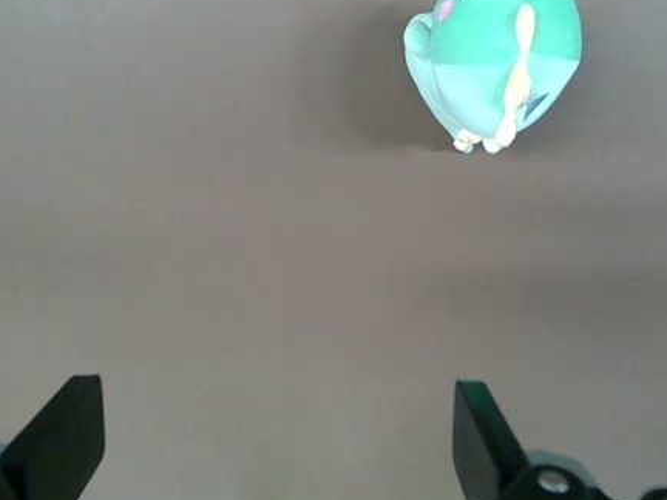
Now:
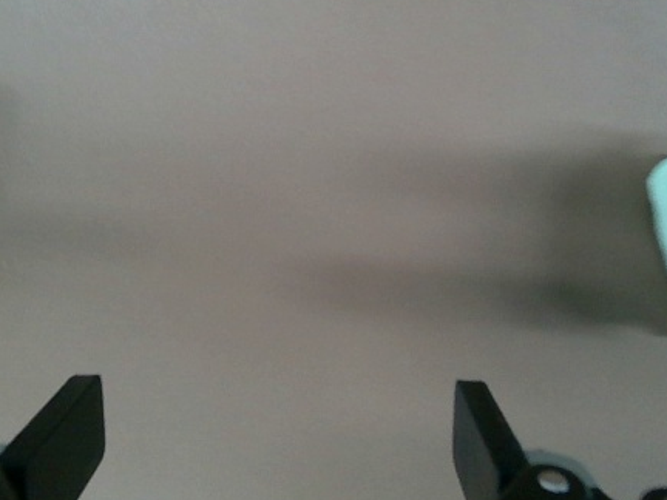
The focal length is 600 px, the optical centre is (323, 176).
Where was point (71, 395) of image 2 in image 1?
on the gripper
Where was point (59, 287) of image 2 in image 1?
[9, 157]
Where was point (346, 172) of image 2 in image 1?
[197, 51]
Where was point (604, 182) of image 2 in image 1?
[376, 41]
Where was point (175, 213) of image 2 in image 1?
[83, 94]
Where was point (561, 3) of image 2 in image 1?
out of view
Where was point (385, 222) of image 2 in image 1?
[228, 85]
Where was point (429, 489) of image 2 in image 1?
[288, 287]
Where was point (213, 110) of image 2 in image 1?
[101, 16]
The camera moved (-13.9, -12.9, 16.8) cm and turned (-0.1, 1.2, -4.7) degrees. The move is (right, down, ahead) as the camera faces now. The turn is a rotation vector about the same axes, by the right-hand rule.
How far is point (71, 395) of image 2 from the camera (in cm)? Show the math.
Same point in image 1: it moves with the camera, so can't triangulate
Estimated depth ≈ 13.5 cm
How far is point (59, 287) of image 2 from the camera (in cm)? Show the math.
Same point in image 1: (9, 157)
Lens distortion: small
Corrected for the turn = (9, 157) rotated by (0.1, -1.2, 4.7) degrees = (-5, 129)
Disparity in y = 129 - 287 = -158 px
Pixels from centre = 129 - 176 = -47 px
Depth = (focal length × move down - pixels from centre × move ahead) / disparity = (600 × (-12.9) - (-47) × 16.8) / (-158) = (-7740 - (-789.6)) / (-158) = -6950.4 / (-158) = 44.0 cm
